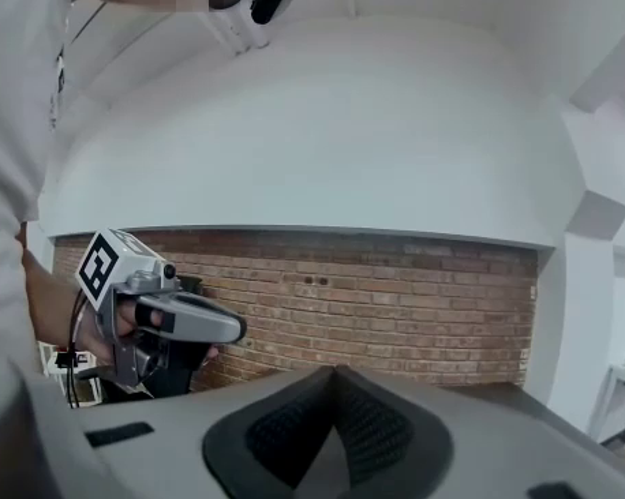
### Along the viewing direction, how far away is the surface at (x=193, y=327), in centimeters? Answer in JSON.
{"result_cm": 18.2}

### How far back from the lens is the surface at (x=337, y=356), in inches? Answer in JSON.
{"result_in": 33.8}

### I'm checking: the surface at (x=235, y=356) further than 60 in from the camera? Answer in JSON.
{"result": false}

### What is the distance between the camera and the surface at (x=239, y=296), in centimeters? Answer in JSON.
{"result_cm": 104.0}

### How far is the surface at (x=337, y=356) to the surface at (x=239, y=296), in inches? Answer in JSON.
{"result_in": 22.9}

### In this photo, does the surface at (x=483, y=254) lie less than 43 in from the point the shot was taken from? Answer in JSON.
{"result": true}

